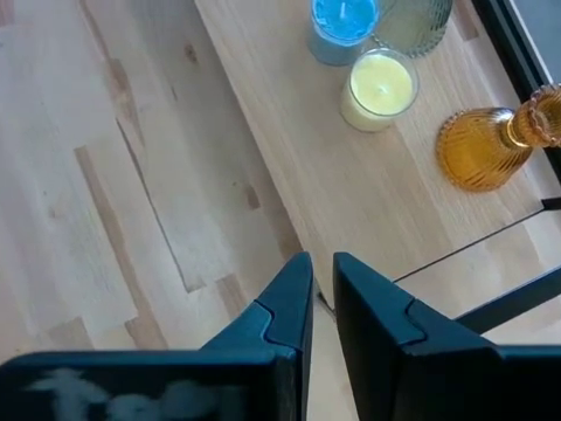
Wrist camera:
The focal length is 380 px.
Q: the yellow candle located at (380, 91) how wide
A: 49 mm
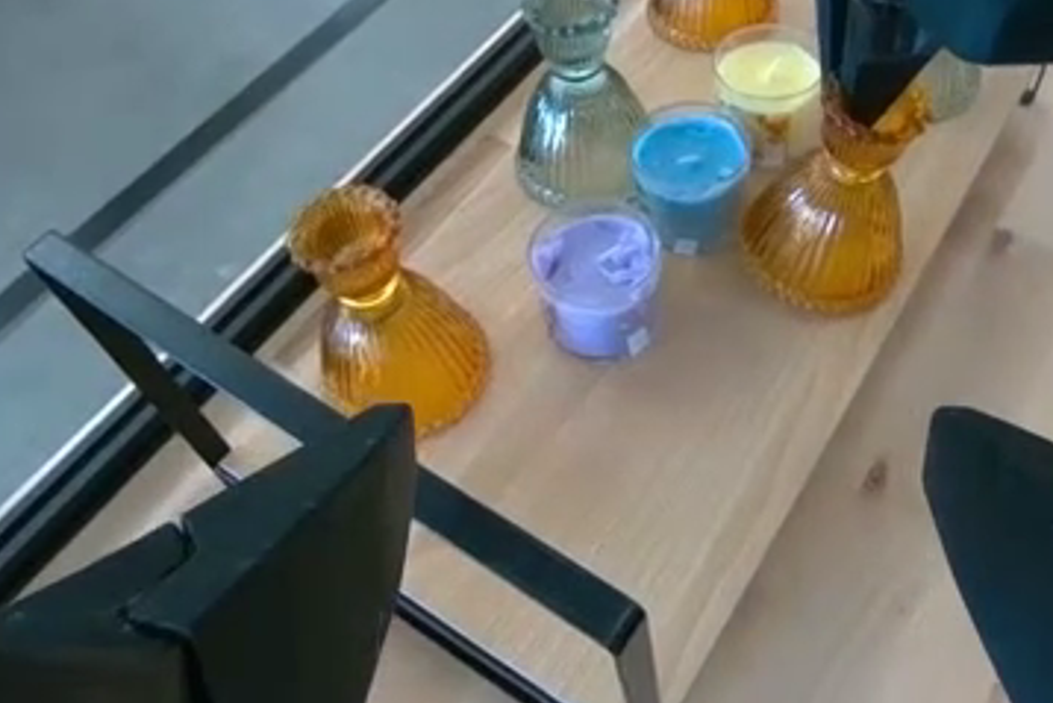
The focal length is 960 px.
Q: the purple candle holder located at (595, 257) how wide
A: 46 mm
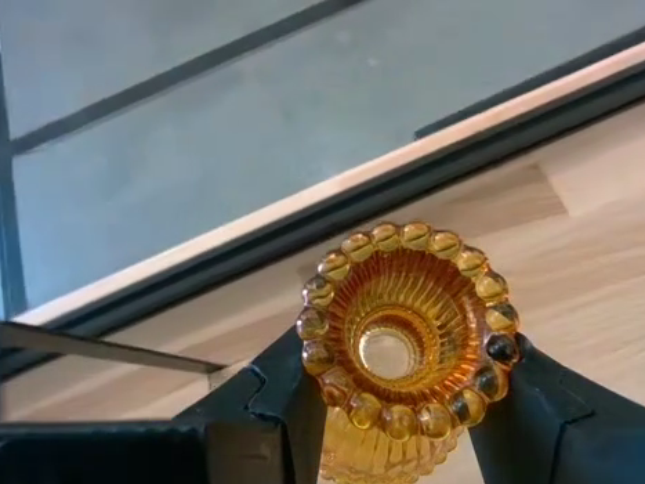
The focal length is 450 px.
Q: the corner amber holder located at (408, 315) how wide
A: 37 mm
